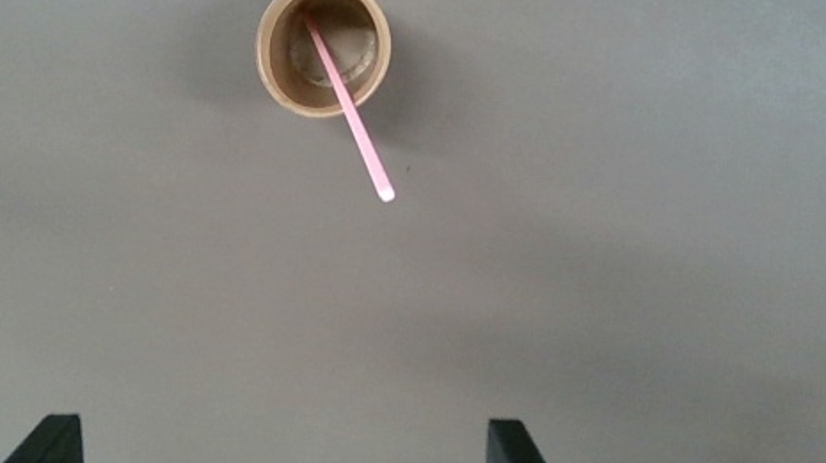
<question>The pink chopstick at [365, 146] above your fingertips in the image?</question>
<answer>Yes.</answer>
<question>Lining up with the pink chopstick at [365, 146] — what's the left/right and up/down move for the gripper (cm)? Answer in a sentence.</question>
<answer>For a straight-on approach to the pink chopstick at [365, 146], shift the end effector 2.9 cm right and 5.5 cm up.</answer>
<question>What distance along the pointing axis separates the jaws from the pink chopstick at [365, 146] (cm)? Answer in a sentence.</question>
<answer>Counting only the direction the gripper points, the pink chopstick at [365, 146] is ahead of the jaw tips by 23.9 cm.</answer>
